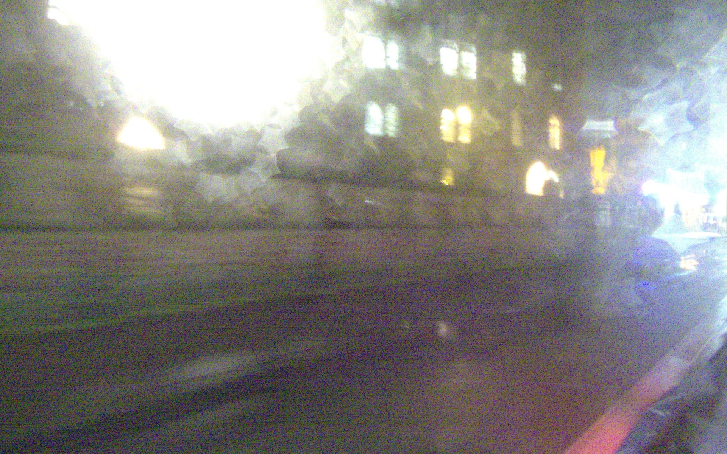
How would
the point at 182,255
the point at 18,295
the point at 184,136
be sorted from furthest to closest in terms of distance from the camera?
the point at 184,136 > the point at 182,255 > the point at 18,295

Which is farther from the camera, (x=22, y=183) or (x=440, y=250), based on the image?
(x=440, y=250)

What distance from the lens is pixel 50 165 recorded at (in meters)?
4.47

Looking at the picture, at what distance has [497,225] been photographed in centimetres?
1106

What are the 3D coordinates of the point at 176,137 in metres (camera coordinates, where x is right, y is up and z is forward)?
(-9.28, 4.16, 19.10)

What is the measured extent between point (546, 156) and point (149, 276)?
2562cm

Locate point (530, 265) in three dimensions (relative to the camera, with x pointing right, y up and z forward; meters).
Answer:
(5.31, -1.26, 11.61)

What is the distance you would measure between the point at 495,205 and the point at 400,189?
4.14 meters

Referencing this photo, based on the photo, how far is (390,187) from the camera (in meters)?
8.24

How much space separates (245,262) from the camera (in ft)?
20.0

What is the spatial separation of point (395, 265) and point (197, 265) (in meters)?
4.19

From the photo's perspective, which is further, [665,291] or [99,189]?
[665,291]

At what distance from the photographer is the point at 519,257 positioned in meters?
11.9

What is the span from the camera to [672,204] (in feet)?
142

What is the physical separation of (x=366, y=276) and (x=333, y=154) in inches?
550

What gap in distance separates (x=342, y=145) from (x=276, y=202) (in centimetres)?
1486

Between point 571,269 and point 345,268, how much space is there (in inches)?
292

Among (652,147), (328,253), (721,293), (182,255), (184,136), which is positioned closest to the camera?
(182,255)

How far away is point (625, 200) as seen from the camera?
84.4 feet

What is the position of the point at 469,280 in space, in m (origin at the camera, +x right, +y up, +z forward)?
(2.54, -1.28, 8.64)

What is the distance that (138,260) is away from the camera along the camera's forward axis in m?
5.12

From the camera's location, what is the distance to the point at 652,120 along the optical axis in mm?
37463
